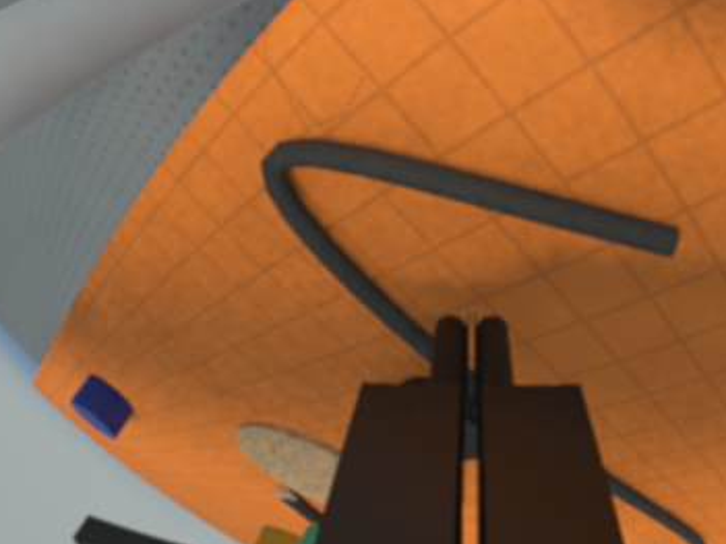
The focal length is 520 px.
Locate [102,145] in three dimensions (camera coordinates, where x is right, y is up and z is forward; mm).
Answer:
(-774, 330, 1379)

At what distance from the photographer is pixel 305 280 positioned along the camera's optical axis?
6.33 inches

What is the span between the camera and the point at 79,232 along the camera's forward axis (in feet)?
5.915

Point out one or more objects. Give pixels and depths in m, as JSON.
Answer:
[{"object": "coaster", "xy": [290, 458], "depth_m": 0.272}, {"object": "plug", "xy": [298, 505], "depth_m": 0.331}, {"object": "cylinder", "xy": [102, 406], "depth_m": 0.339}]

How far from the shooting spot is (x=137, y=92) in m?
1.169

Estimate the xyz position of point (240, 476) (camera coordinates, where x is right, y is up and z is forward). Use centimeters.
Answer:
(-9.4, -15.1, 36.4)

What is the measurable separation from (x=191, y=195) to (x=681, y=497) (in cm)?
21.8

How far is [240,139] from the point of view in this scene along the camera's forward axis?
13.2cm

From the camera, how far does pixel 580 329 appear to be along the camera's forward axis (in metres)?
0.130

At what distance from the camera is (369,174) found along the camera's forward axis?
0.113 metres

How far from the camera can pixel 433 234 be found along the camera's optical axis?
0.127 meters

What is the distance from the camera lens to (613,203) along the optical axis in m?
0.101
